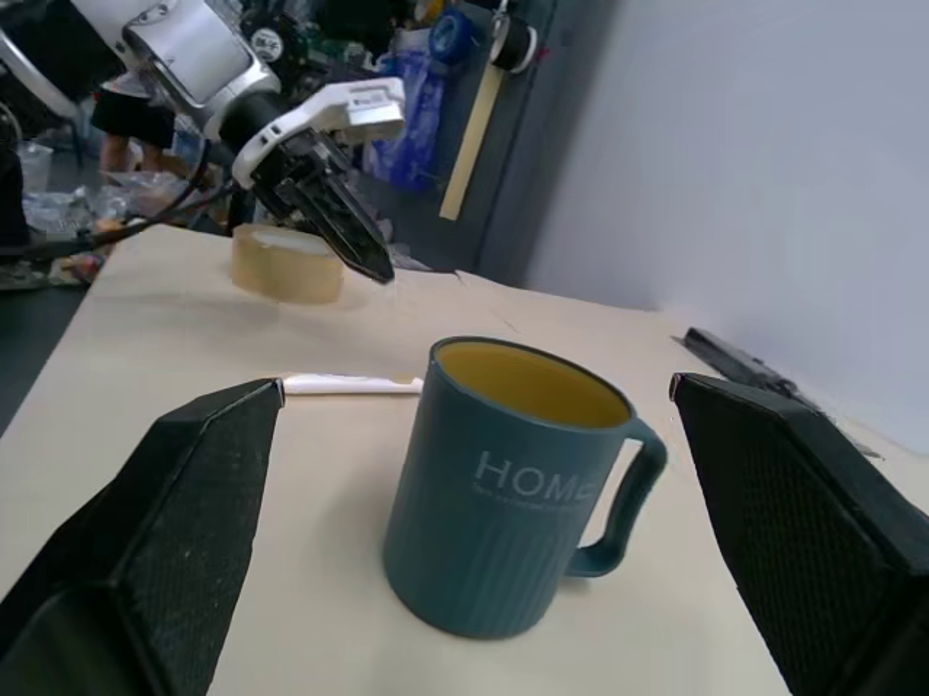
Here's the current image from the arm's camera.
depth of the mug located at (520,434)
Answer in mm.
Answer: 177 mm, roughly.
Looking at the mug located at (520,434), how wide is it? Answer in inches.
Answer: The mug located at (520,434): about 3.6 in.
